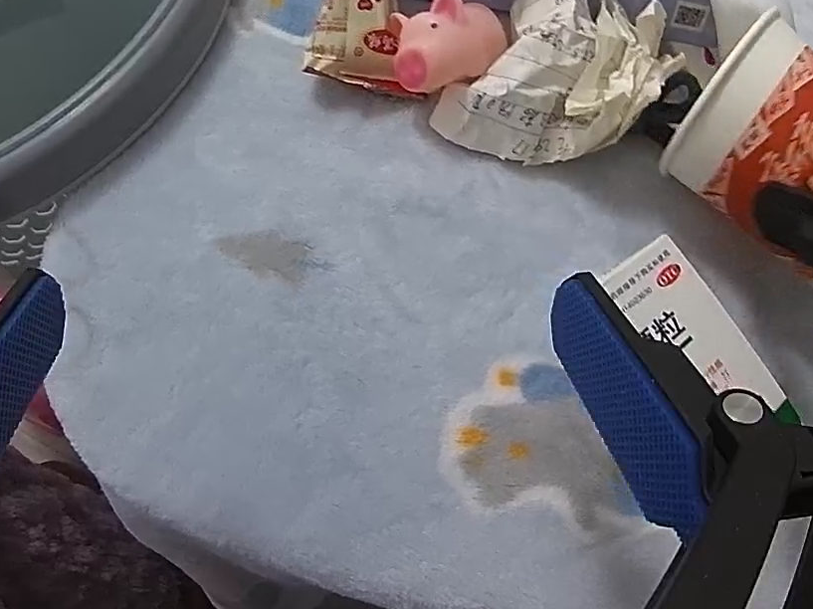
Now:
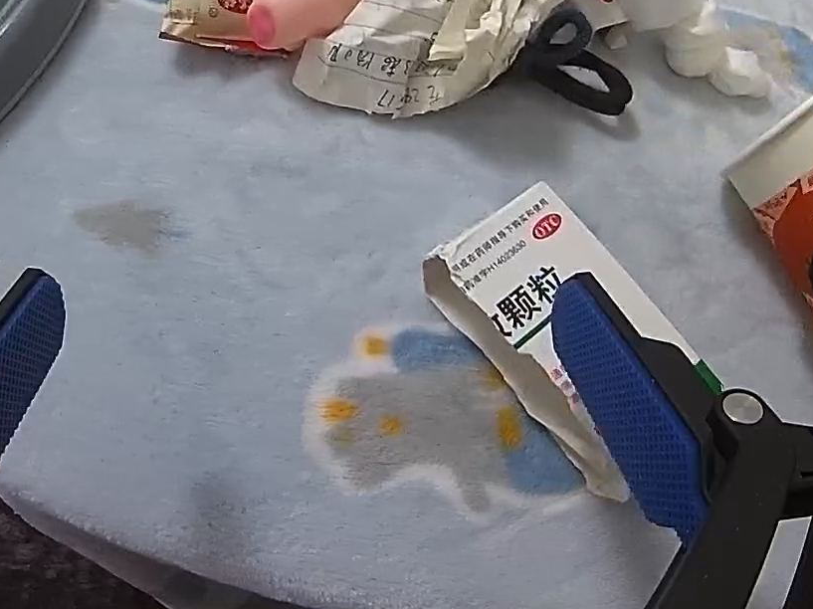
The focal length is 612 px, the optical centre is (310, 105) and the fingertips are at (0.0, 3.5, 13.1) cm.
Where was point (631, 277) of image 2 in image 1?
[736, 325]
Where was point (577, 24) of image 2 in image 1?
[690, 86]
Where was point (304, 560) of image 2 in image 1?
[430, 576]
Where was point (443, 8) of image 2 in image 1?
[579, 66]
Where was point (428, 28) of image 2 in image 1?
[564, 83]
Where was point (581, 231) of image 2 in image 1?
[696, 280]
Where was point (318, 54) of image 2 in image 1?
[460, 100]
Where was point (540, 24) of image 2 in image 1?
[662, 86]
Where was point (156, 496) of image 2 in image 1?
[294, 515]
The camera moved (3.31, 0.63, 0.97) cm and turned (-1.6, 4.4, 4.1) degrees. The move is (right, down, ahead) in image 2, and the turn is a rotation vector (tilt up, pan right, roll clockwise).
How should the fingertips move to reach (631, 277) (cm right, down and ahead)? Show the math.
Match in image 1: (736, 325)
Lens distortion: too large to triangulate
Depth by eye ≈ 16.8 cm
Right of the camera ≈ 10.1 cm
Down from the camera ≈ 5.4 cm
Offset = (right, down, depth) − fingertips = (10.1, 5.4, 16.8) − (0.0, 3.5, 13.1) = (10.1, 1.9, 3.7) cm
If I closed now, would that point be between the fingertips? no
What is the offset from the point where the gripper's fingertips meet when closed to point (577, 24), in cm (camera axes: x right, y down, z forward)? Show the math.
Match in image 1: (690, 86)
Lens distortion: too large to triangulate
Depth by eye ≈ 19.9 cm
Right of the camera ≈ 9.4 cm
Down from the camera ≈ -2.8 cm
Offset = (right, down, depth) − fingertips = (9.4, -2.8, 19.9) − (0.0, 3.5, 13.1) = (9.4, -6.3, 6.8) cm
If I closed now, would that point be between the fingertips? no
